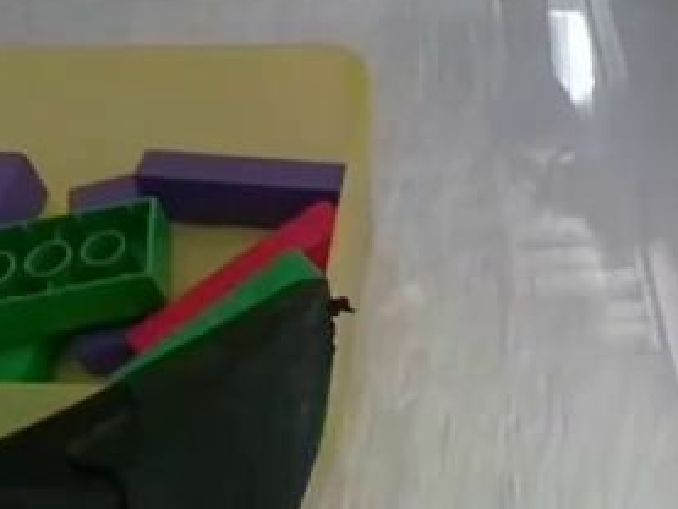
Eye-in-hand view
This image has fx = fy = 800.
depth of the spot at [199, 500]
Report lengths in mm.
78 millimetres.
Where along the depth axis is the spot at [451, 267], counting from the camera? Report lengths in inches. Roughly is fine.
12 inches.
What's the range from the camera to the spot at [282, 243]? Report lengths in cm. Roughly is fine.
27 centimetres.
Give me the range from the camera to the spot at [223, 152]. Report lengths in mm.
301 millimetres.
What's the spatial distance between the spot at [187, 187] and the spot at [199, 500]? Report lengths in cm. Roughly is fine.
23 centimetres.
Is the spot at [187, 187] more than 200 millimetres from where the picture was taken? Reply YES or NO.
YES.
